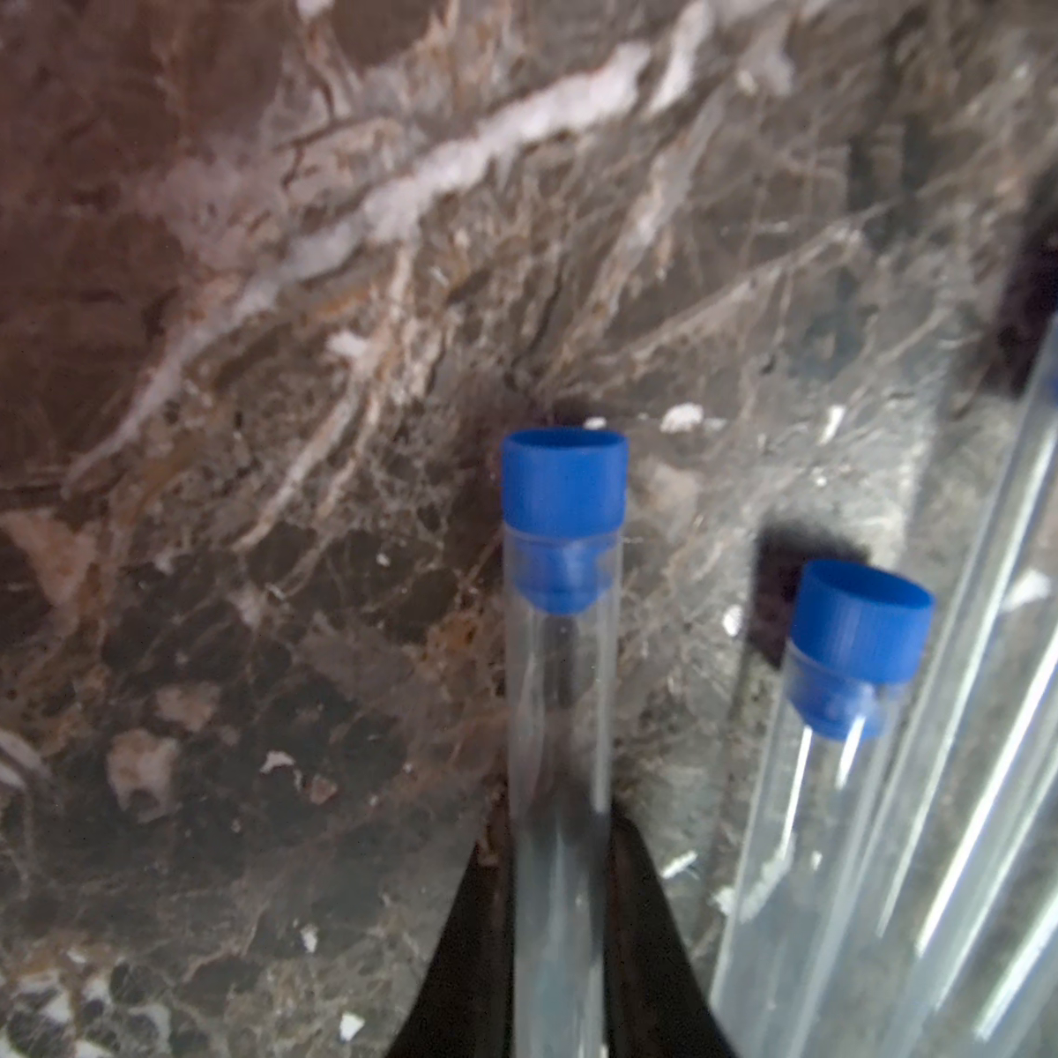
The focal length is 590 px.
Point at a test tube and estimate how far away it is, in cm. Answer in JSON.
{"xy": [569, 600], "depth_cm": 8.1}
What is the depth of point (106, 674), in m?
0.093
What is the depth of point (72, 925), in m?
0.106
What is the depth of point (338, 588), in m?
0.088
